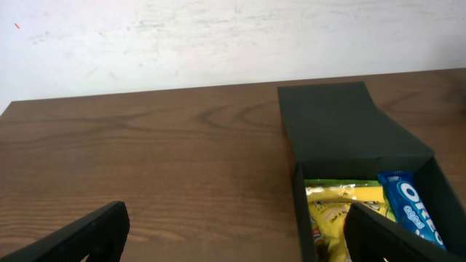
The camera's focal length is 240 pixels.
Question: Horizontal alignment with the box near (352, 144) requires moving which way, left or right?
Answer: right

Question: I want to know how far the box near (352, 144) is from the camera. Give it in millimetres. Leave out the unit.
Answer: 388

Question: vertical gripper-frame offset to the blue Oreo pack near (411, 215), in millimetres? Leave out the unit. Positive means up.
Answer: -177

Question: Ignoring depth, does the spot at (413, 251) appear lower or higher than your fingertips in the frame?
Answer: lower

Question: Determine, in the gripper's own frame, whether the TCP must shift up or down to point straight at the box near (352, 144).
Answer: down

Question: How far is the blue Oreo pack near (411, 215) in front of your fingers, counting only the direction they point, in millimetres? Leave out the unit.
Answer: 173

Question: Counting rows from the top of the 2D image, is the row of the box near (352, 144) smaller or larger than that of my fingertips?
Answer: smaller

